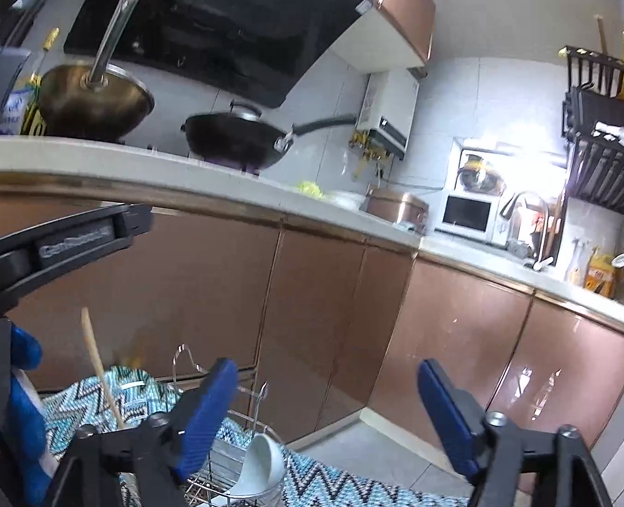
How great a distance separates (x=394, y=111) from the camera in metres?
1.386

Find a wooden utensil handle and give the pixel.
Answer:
[100,368]

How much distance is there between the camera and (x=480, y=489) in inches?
1.72

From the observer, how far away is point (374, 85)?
134.0 centimetres

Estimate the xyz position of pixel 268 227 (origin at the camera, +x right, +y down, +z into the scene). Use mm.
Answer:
(-81, -49, 529)

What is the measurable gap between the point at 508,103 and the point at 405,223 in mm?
1077

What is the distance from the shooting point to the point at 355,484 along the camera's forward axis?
0.256 metres

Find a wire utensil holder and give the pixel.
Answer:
(236, 487)

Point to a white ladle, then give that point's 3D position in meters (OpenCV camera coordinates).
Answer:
(259, 464), at (-0.039, 0.143, 0.153)

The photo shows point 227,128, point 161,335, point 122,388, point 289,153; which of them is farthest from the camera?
point 289,153

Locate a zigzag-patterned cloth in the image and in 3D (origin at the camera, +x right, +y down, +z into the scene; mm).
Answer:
(355,506), at (45, 281, 220)

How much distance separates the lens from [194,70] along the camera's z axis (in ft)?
2.527

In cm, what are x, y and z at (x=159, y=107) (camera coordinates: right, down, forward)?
(-52.3, -51.6, 77.8)

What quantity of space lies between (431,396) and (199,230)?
1.381 ft

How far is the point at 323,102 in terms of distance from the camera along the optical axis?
125.5cm

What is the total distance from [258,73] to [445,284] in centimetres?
100.4

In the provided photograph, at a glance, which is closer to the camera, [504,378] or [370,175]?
[504,378]

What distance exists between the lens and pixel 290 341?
2.103ft

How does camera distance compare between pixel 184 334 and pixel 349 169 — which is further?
pixel 349 169

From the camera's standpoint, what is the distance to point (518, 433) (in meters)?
0.059

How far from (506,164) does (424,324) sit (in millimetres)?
1046
